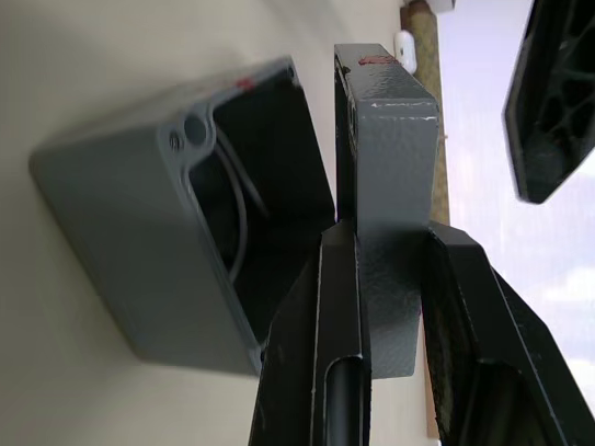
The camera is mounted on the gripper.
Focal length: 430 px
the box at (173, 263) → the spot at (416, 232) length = 5.3 centimetres
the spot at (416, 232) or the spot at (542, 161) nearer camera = The spot at (416, 232)
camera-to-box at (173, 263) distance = 9.8 centimetres
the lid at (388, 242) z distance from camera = 8.7 centimetres
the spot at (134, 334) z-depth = 11.7 centimetres
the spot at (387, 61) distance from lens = 11.6 centimetres
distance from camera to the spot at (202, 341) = 10.8 centimetres
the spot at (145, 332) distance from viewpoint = 11.5 centimetres
